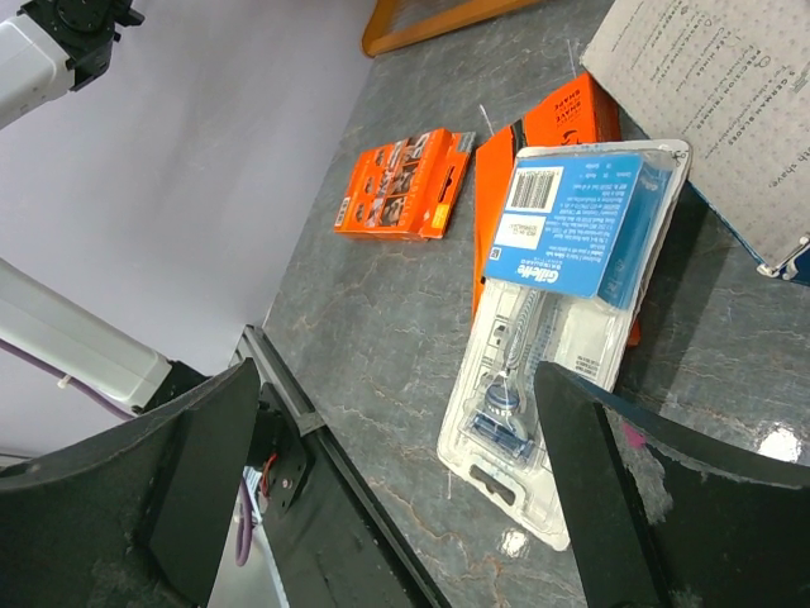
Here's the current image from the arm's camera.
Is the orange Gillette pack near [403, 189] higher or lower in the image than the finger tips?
Higher
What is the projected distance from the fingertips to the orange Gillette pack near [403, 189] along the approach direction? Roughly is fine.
30 centimetres
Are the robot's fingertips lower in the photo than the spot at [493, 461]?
No
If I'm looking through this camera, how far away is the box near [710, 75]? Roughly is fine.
21 centimetres
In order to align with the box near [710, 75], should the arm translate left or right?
Right
